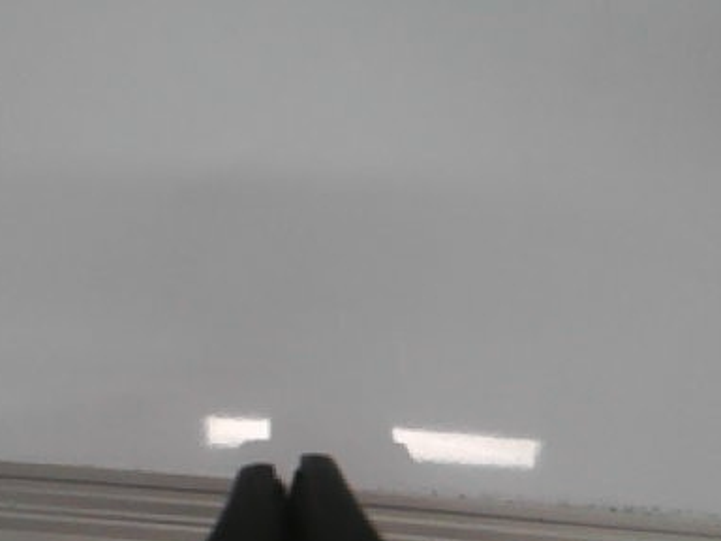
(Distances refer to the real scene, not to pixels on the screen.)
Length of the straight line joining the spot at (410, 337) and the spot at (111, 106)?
3.7 inches

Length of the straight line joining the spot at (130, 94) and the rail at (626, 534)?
6.4 inches

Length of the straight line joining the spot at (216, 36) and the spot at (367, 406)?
3.9 inches

